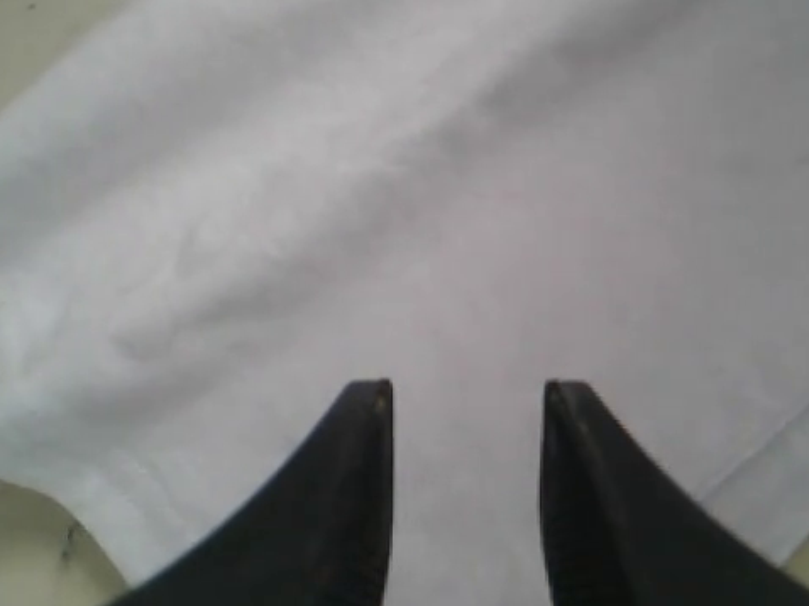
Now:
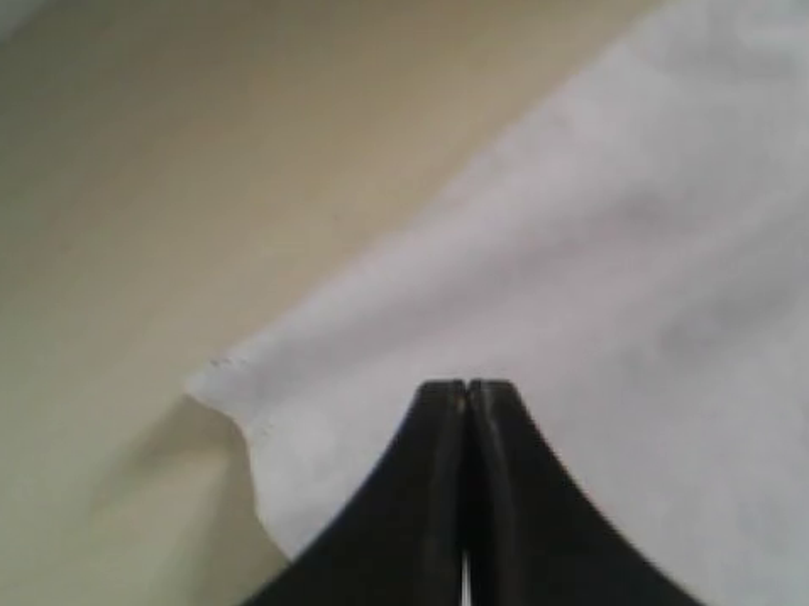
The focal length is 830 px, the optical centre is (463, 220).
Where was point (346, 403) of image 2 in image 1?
[68, 262]
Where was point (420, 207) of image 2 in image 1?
out of view
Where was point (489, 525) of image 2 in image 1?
on the gripper
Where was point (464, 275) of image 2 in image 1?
[206, 57]
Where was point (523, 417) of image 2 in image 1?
on the gripper
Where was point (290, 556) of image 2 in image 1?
[23, 476]
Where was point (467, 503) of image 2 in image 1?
on the gripper
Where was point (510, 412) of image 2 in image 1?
on the gripper
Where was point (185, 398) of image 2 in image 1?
out of view
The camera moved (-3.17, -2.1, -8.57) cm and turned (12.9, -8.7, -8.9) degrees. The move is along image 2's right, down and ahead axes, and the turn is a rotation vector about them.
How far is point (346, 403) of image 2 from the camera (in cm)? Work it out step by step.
Same point in image 1: (68, 262)
Lens distortion: small
Without the rotation = (68, 262) rotated by (-12.9, 8.7, 8.9) degrees = (189, 395)
Disparity in x = 189 − 346 = -157 px
Pixels from centre = 189 − 463 = -274 px
Depth = (focal length × move right − pixels from centre × move ahead) ÷ disparity = (830 × (-3.17) − (-274) × (-8.57)) ÷ (-157) = (-2631.1 − 2348.18) ÷ (-157) = -4979.28 ÷ (-157) = 31.7 cm
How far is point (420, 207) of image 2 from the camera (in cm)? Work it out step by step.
Same point in image 1: out of view, so can't triangulate
Depth by eye ≈ 35.4 cm
